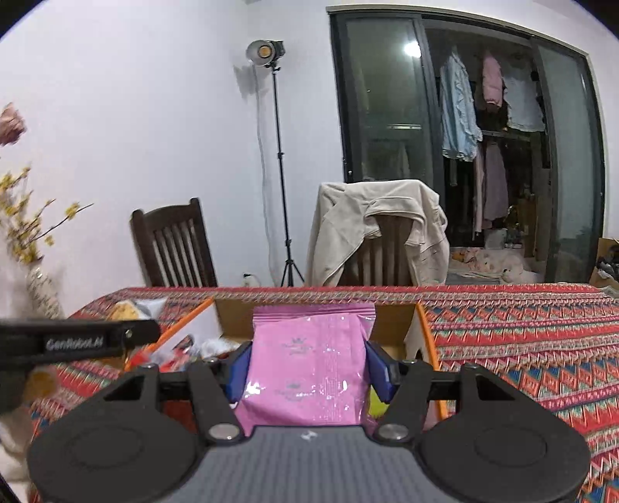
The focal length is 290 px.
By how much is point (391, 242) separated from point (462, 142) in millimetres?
1645

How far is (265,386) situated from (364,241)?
3.575ft

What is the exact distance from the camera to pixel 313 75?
61.51 inches

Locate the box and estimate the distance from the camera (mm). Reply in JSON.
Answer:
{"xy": [389, 317], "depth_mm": 399}

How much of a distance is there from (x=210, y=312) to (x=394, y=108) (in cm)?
191.8

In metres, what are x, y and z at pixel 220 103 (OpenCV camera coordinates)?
(-0.487, -0.948, 1.289)

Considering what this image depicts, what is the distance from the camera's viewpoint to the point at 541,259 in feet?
8.806

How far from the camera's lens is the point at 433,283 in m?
1.108

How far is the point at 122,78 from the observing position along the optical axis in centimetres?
64.2

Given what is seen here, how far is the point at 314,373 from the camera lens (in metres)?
0.119

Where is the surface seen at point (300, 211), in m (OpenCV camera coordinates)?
(-0.065, -0.440, 1.829)

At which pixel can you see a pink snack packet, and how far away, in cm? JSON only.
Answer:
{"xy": [310, 367], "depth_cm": 12.1}

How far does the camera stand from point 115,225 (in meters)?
0.740

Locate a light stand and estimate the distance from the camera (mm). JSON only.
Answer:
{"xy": [281, 162], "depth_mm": 1695}

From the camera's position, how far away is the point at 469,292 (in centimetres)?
55.5

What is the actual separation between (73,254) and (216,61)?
1.306m

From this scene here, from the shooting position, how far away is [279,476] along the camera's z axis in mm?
43

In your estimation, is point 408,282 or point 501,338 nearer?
point 501,338

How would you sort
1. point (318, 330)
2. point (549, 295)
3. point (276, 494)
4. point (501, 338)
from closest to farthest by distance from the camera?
point (276, 494) → point (318, 330) → point (501, 338) → point (549, 295)

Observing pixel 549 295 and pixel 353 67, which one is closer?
pixel 549 295

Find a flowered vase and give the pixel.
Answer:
(43, 294)
